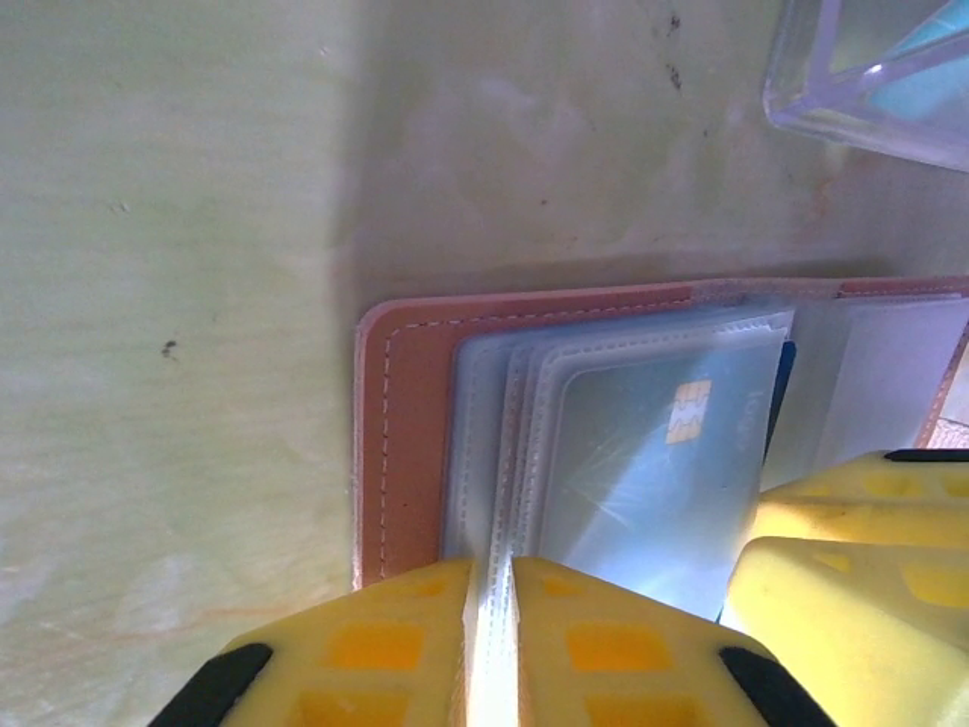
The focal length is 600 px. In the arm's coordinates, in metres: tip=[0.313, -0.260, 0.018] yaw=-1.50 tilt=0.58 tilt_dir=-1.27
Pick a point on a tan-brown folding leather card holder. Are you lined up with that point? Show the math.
Tan-brown folding leather card holder: at (401, 439)
Where the gripper would land: (491, 549)
Gap right in the image ≈ -0.013 m
Gap up in the image ≈ 0.022 m
Image right, in the arm's axes = (cos(yaw), sin(yaw)) = (cos(-1.50), sin(-1.50)) = (0.071, -0.997)
Image up, in the arm's axes = (-sin(yaw), cos(yaw)) = (0.997, 0.071)
Move = gap right × image right + gap up × image up = -0.013 × (0.071, -0.997) + 0.022 × (0.997, 0.071) = (0.021, 0.015) m
New position = tip + move = (0.313, -0.260) + (0.021, 0.015) = (0.334, -0.245) m
Distance to move = √(0.021² + 0.015²) = 0.026 m
Lined up (within 0.02 m)? 0.026 ≥ 0.02, so no
